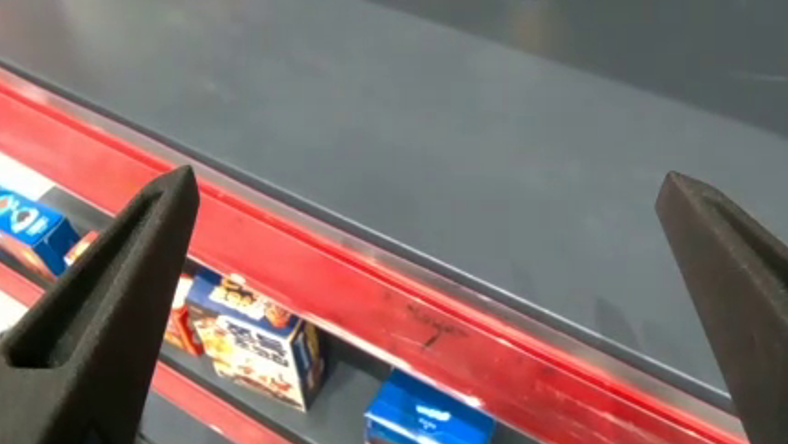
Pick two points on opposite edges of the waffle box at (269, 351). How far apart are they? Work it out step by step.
Real size ≈ 14.1 cm
Edges: (190, 307), (321, 381)
Size in the image = √((321 - 190)² + (381 - 307)²) = 150 px
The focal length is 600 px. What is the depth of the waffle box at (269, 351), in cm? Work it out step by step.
Depth = focal length × real size / size in the image = 600 × 14.1 / 150 = 56.4 cm
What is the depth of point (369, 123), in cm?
29.7
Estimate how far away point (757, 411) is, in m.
0.095
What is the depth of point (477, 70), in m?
0.325
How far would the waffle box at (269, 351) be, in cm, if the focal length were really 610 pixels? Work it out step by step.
Depth = focal length × real size / size in the image = 610 × 14.1 / 150 = 57.3 cm
